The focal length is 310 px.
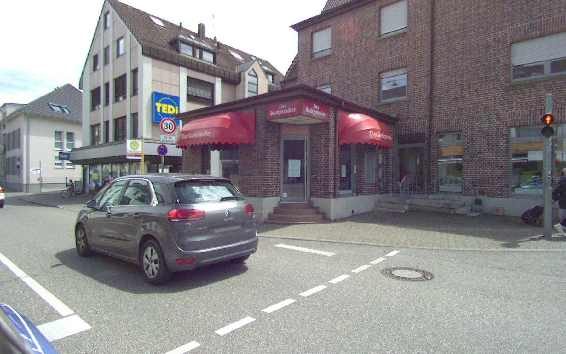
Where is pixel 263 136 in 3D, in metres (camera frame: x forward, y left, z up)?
(10.17, 0.64, 1.26)

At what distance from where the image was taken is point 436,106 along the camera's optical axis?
509 inches

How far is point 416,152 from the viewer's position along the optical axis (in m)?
18.1

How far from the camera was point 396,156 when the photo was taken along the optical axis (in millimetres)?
14120

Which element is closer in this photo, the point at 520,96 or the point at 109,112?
the point at 520,96

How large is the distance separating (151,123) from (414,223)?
60.1 feet

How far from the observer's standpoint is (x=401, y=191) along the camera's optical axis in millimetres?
13989

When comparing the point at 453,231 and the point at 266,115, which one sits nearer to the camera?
the point at 453,231

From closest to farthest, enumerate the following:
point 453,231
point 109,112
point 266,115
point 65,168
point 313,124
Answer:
1. point 453,231
2. point 266,115
3. point 313,124
4. point 109,112
5. point 65,168

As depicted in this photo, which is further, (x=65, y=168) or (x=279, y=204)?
(x=65, y=168)

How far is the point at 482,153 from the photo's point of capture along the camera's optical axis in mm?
11846

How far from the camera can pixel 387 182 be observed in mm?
13978

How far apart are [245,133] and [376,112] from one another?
17.4ft

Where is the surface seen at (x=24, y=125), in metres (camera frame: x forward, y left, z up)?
(32.43, 27.13, 5.21)

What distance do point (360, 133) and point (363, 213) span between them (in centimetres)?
309

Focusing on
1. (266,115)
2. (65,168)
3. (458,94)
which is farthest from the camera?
(65,168)

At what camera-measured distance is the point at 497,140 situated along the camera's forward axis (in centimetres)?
1156

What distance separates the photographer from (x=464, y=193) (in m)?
12.3

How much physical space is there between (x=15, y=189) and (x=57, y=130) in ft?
26.3

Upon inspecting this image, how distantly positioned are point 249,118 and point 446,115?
7.98 m

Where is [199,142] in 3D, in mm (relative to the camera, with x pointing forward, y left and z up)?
(10723, 2882, 1164)

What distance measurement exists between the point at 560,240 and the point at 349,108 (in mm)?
6581

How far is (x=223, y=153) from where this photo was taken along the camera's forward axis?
45.1 feet
